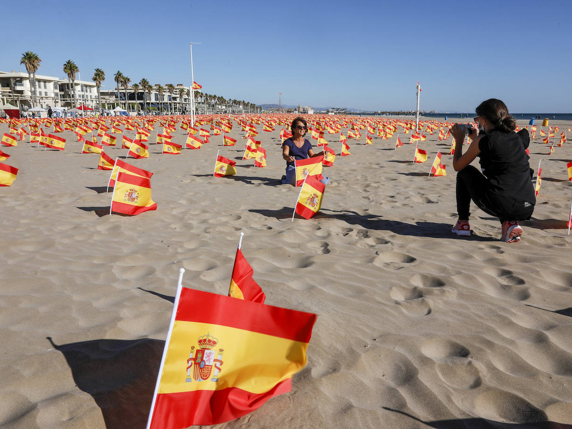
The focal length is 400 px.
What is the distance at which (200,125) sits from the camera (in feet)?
116

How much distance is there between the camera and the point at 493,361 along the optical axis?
213cm

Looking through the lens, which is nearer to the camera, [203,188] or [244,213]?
[244,213]

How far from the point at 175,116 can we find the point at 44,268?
214 feet

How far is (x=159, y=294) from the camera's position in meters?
2.99

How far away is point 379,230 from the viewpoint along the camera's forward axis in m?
4.74

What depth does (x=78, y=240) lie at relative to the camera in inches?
174

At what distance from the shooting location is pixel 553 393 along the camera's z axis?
1881 mm

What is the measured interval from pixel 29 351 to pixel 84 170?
8.96 metres

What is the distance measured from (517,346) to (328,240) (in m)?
2.30

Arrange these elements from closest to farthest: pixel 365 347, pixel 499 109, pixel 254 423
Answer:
1. pixel 254 423
2. pixel 365 347
3. pixel 499 109

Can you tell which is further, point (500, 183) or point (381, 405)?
point (500, 183)

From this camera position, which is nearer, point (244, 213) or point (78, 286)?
point (78, 286)

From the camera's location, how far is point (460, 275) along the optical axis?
3283 mm

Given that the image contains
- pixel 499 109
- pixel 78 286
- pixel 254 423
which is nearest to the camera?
pixel 254 423

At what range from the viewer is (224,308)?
1.59 metres

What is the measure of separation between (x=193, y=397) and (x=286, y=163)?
401 inches

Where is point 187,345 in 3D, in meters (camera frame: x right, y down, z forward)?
(-0.39, 0.52, 1.57)

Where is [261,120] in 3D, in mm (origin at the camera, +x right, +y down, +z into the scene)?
(-2871, -10905, 45947)

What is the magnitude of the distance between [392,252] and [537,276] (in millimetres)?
1214

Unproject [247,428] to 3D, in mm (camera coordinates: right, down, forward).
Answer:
(-164, 912, 1692)

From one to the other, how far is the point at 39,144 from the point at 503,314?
55.4 feet

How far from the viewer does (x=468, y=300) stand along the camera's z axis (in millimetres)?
2836
